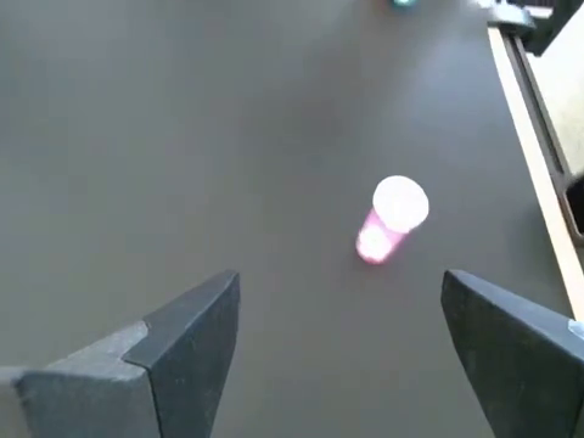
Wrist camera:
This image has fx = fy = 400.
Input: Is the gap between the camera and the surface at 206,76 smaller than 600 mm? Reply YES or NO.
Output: YES.
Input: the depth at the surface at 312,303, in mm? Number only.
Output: 232
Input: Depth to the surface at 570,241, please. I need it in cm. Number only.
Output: 26.5
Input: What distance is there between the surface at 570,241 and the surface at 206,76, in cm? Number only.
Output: 29.3
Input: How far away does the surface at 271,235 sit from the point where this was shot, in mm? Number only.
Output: 251
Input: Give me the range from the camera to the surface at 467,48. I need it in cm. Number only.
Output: 35.4
